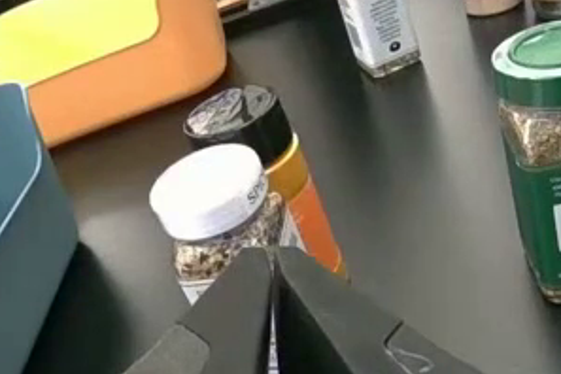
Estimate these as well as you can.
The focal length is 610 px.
Q: Judging by the photo, is the green-lidded jar more to the left or more to the right than the white lid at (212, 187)?
(A) right (B) left
A: A
Q: Starting from the green-lidded jar, which way in the image do you go to reach the white lid: up or down?
(A) up (B) down
A: B
Q: Hey, quick question: would the white lid be narrow enough for the gripper if the fingers open to 3 cm?
(A) No (B) Yes
A: A
